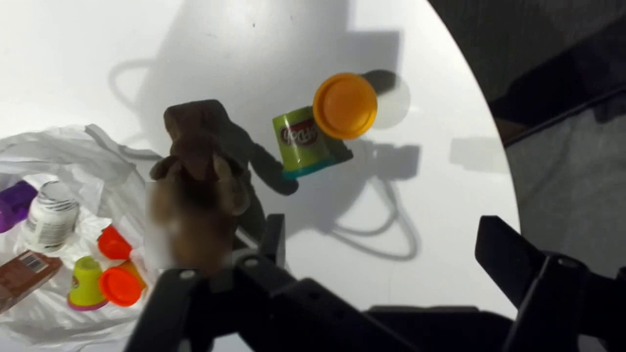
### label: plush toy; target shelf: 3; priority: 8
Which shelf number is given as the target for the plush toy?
The target for the plush toy is shelf 3.

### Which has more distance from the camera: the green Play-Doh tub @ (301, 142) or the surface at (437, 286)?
The surface at (437, 286).

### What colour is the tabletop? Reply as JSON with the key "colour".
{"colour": "white"}

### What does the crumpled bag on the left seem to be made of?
Thin plastic

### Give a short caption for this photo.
Robot gripper over a cluttered table

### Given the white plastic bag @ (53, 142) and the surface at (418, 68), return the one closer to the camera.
The surface at (418, 68).

